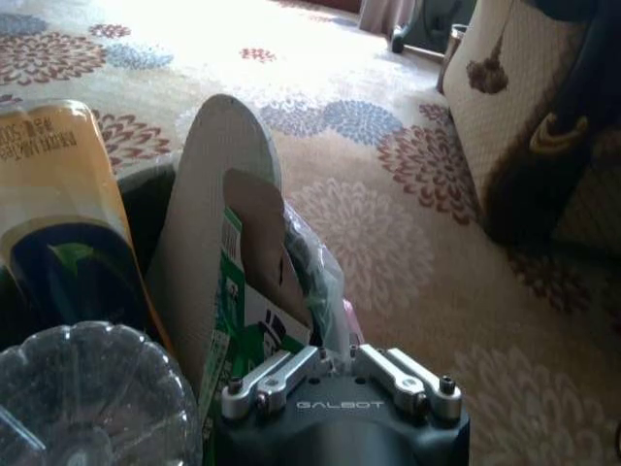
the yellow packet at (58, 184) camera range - 0.181 m
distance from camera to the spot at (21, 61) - 1.315 m
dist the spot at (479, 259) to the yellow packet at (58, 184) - 0.946 m
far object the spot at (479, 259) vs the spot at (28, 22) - the spot at (28, 22)
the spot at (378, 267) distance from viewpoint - 0.818 m
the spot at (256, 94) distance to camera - 1.417 m
